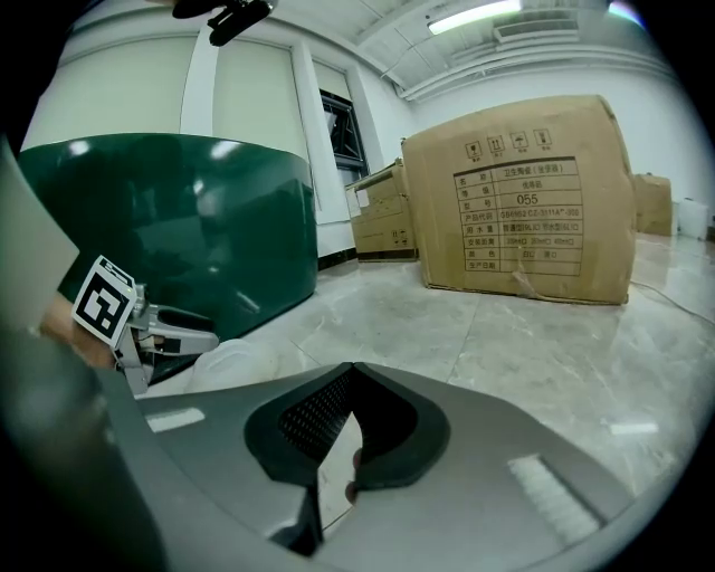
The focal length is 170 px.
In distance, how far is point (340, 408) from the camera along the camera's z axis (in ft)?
0.297

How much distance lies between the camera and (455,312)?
13.41 inches

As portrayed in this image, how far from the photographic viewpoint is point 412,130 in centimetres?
206.5

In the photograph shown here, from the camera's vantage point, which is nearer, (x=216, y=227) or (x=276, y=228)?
(x=216, y=227)

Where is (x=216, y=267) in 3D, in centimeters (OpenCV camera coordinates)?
(-33.2, -3.6, 33.5)

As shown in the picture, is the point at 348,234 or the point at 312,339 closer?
the point at 312,339

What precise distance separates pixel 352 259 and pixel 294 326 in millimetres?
1022

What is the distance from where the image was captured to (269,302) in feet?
1.581

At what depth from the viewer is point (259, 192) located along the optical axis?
397 mm

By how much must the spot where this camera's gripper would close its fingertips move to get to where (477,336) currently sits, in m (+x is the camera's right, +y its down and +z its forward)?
(0.221, 0.042, 0.144)

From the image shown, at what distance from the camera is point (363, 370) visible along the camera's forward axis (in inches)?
3.74

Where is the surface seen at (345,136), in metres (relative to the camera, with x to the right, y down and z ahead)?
(-0.117, -1.794, 1.691)

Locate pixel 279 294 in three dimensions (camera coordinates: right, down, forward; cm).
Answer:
(-24.1, 3.7, 51.1)

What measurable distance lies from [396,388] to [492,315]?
33.9cm

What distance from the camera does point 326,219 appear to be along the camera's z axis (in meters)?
1.208

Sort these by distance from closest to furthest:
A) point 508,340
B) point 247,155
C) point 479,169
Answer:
point 508,340 < point 479,169 < point 247,155

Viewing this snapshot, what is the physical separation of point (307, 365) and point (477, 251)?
0.449 metres

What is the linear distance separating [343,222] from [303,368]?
1220 millimetres

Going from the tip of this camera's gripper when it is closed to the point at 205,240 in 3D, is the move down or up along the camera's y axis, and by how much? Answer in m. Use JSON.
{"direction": "up", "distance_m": 0.149}

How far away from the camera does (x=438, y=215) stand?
1.285 feet

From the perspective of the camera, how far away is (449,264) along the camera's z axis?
0.420 meters

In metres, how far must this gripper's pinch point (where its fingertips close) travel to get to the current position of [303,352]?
0.252

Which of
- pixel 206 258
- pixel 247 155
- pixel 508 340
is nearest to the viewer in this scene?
pixel 508 340

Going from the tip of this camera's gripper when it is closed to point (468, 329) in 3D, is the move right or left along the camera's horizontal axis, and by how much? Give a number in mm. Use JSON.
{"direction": "right", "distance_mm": 220}

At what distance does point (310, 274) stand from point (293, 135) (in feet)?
4.350

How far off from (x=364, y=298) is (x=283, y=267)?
27.7 cm

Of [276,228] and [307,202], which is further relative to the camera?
[307,202]
